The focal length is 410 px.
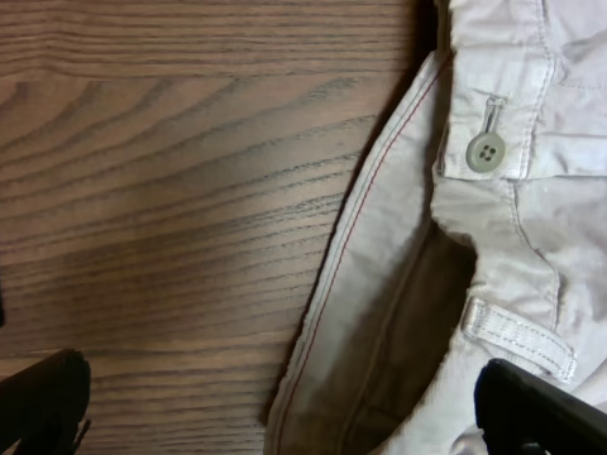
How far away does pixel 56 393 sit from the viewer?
0.264 feet

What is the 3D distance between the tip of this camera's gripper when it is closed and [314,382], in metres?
0.106

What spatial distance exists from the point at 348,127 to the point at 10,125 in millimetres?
152

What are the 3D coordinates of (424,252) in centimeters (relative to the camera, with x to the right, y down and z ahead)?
(5.6, 1.2, 19.4)

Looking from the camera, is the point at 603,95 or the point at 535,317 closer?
the point at 535,317

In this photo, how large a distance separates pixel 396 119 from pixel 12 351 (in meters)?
0.201

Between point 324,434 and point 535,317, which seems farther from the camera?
point 324,434

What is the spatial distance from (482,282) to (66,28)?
202mm

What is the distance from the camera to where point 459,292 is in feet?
0.638

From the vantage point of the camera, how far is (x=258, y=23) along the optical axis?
0.192 meters

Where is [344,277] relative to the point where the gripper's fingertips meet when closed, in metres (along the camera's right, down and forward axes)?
(0.024, -0.010, 0.102)

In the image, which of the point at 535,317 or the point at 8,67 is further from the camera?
the point at 8,67

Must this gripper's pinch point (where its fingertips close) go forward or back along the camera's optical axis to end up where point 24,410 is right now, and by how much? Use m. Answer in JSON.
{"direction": "back", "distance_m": 0.024}

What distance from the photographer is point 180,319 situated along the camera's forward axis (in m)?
0.185

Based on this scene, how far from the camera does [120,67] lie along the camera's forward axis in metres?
0.182

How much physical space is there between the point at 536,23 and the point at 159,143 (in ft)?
0.568

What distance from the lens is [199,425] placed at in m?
0.186

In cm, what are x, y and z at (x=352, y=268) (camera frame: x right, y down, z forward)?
(2.3, 2.0, 19.7)

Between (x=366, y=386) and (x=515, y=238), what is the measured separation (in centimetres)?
9.4

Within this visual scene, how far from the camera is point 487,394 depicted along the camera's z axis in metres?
0.093

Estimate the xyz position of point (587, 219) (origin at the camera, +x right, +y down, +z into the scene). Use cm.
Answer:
(13.0, -0.4, 19.2)

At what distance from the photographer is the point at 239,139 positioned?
0.625 feet

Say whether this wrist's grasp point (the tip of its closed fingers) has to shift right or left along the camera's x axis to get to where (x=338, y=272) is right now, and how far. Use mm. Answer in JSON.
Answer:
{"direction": "right", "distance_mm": 21}

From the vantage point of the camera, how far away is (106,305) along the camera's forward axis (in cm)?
18.0

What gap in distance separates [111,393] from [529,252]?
187mm
